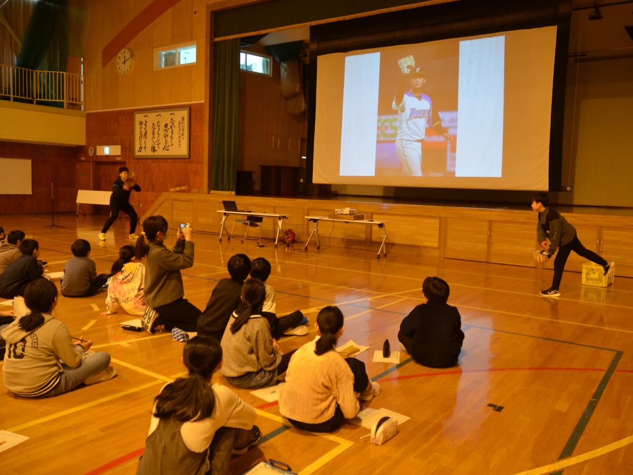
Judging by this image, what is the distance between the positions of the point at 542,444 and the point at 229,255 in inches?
287

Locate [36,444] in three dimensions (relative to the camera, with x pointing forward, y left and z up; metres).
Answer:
(2.85, 1.40, -1.03)

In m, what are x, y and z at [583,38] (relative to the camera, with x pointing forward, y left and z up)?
(13.18, -6.34, 4.72)

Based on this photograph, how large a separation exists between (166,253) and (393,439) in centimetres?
249

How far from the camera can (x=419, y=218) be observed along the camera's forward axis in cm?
1018

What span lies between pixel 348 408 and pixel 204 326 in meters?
1.50

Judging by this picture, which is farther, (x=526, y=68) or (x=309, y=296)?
(x=526, y=68)

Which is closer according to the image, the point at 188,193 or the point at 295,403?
the point at 295,403

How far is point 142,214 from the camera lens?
16.1 metres

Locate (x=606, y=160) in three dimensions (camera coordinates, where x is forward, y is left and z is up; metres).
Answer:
(13.47, -7.04, 1.86)

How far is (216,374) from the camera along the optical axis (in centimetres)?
391

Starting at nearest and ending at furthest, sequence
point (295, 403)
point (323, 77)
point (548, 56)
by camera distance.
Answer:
point (295, 403) < point (548, 56) < point (323, 77)

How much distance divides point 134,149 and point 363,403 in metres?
14.8

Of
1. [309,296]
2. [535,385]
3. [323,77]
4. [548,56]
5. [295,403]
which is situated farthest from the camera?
[323,77]

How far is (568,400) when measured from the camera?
3.59m

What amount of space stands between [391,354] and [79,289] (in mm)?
3635

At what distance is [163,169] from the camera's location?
52.1 feet

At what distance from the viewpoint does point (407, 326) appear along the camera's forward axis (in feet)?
14.0

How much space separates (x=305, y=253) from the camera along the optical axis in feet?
33.9

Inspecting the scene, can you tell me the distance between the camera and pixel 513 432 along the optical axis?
10.2 ft

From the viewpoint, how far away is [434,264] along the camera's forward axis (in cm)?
928

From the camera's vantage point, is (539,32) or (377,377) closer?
(377,377)

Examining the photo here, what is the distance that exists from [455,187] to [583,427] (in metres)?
8.26
